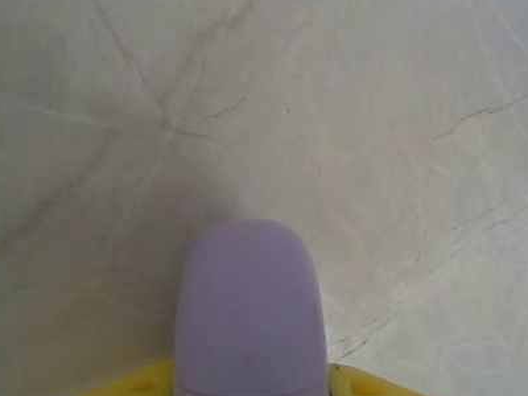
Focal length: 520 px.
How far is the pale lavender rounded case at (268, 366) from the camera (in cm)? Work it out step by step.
Physical span ~ 1.9 cm
Endpoints: (174, 366), (328, 366)
Span in the image = 328 - 174 = 154 px
Distance = focal length * physical span / span in the image = 520 * 1.9 / 154 = 6.4 cm
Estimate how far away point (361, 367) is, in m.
0.127
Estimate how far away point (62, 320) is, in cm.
9.1
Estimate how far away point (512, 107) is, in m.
0.135
